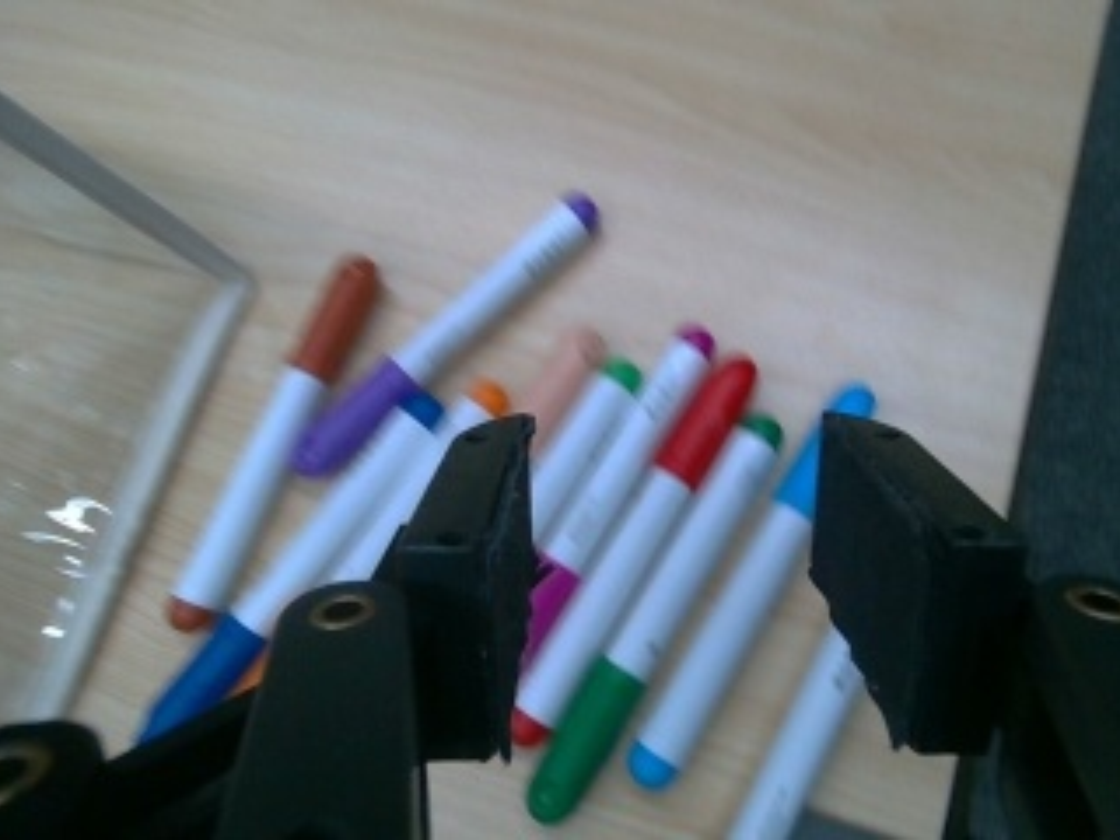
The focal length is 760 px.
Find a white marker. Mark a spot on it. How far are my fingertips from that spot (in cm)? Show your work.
Where the fingertips would meet: at (671, 464), depth ≈ 11.2 cm
White marker: at (806, 740), depth ≈ 21.4 cm
Ahead = object depth − fingertip depth = 21.4 − 11.2 = 10.2 cm
Right of the fingertips ≈ 4.6 cm
Down from the fingertips ≈ 8.4 cm
Total distance = √(ahead² + right² + down²) = √(10.2² + 4.6² + 8.4²) = 14.0 cm
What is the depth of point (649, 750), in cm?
21.3
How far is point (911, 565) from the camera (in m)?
0.074
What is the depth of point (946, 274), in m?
0.265
